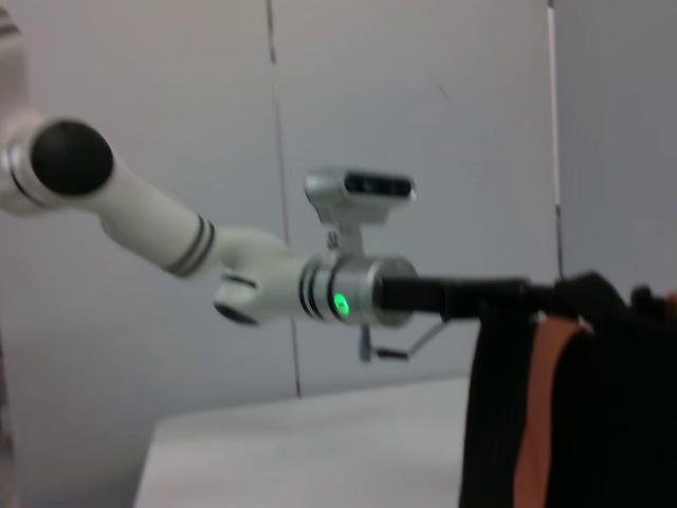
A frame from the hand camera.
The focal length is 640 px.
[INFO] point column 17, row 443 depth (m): 0.863
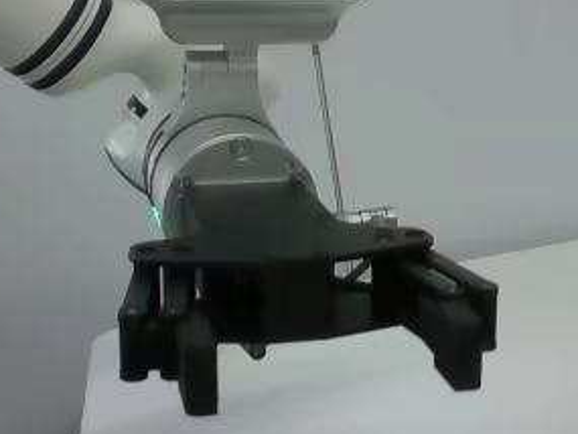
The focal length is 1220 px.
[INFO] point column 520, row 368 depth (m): 0.681
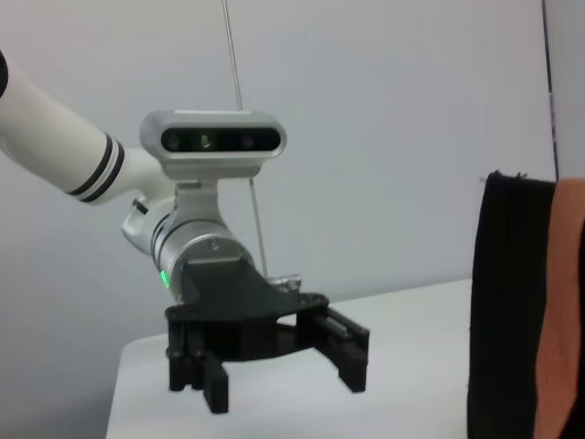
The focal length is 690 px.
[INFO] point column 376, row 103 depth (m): 0.890
